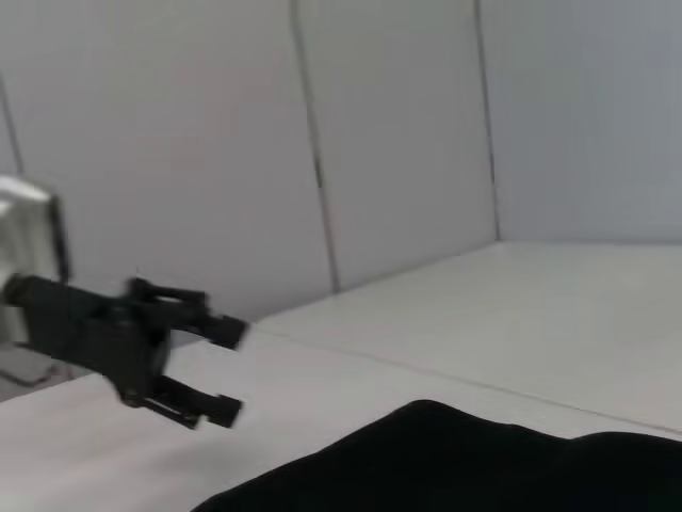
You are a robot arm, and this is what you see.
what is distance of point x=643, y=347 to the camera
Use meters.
0.620
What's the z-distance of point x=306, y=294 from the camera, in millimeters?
1016
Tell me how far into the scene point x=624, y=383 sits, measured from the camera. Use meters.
0.542
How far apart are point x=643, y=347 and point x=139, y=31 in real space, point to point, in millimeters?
696
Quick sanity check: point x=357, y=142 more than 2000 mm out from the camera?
no
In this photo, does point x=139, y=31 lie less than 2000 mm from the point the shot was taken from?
yes
